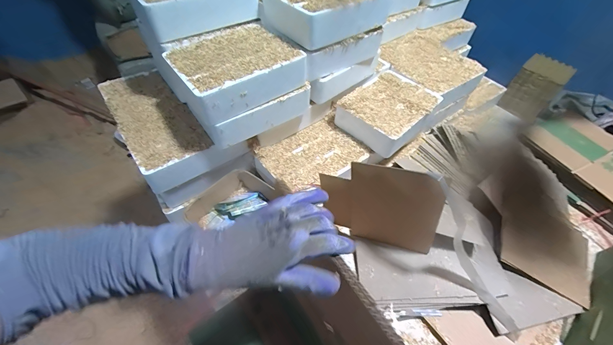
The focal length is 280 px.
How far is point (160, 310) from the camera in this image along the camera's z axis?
4.216 ft

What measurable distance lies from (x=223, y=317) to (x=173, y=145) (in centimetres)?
36.1

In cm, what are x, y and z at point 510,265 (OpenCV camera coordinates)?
(46.6, 21.2, 63.3)

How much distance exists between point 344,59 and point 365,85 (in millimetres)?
143

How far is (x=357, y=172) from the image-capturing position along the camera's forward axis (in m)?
0.555

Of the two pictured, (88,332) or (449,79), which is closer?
(449,79)

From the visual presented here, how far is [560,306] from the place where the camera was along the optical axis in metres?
0.618

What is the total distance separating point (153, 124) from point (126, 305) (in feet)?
3.656

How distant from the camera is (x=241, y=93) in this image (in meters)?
0.527

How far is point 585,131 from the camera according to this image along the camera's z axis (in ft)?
3.010

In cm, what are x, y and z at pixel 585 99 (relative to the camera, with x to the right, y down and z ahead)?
(208.4, -54.3, 206.5)

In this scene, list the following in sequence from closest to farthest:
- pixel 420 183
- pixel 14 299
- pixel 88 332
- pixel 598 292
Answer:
pixel 14 299 < pixel 420 183 < pixel 598 292 < pixel 88 332

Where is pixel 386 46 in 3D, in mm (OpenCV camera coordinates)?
(263, -416, 910)

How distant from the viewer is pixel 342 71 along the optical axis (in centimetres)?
68.5

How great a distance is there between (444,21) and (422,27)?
10.5 centimetres

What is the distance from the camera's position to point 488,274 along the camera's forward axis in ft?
1.990

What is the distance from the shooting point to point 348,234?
73.3 centimetres

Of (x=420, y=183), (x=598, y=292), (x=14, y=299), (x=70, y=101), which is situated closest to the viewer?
(x=14, y=299)

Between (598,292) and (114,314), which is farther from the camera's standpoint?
(114,314)

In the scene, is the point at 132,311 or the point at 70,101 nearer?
the point at 132,311

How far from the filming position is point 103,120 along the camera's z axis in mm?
2086

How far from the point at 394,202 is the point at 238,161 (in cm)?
38.7

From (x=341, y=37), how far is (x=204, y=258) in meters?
0.530
